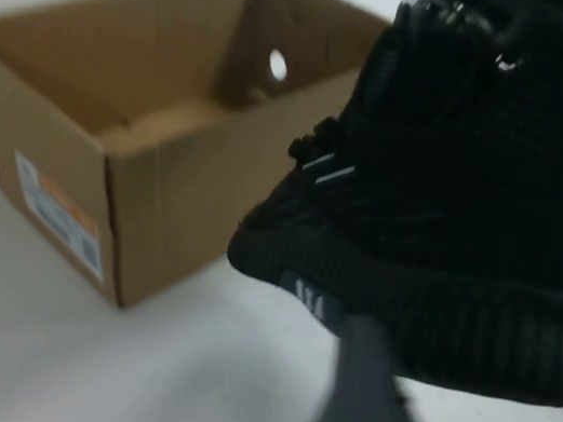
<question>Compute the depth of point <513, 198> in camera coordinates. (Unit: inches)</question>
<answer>8.5 inches</answer>
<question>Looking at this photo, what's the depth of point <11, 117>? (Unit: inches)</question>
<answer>18.3 inches</answer>
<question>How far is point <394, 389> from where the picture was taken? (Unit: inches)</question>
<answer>3.5 inches</answer>
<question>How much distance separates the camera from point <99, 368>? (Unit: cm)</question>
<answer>42.3 centimetres</answer>
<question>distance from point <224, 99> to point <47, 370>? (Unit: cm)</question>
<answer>36.9 centimetres</answer>
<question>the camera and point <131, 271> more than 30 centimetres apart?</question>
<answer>yes</answer>
